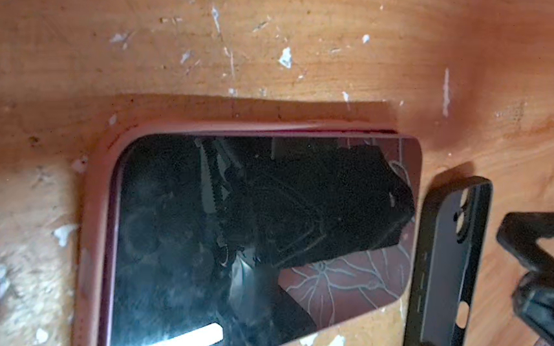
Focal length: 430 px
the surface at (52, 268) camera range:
4 in.
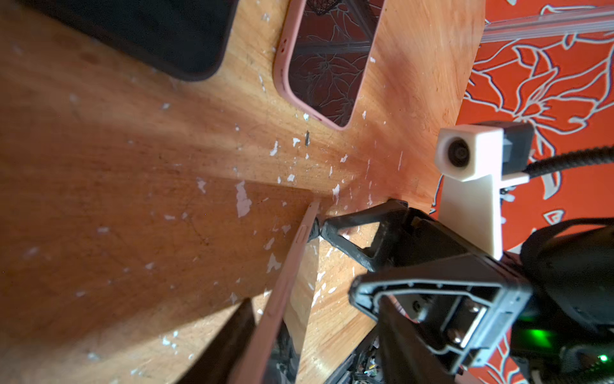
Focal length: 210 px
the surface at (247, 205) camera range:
5 in.
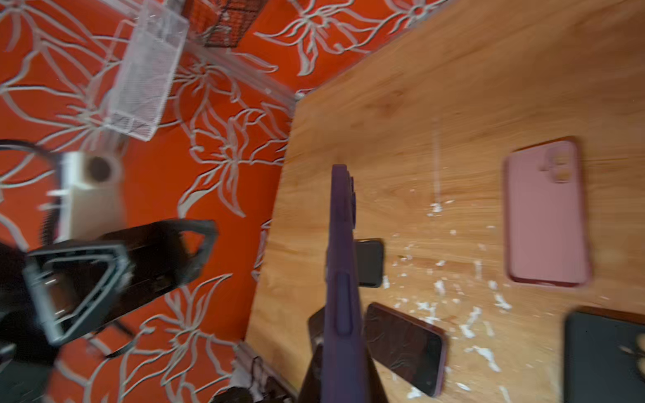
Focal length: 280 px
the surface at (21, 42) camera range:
24 in.
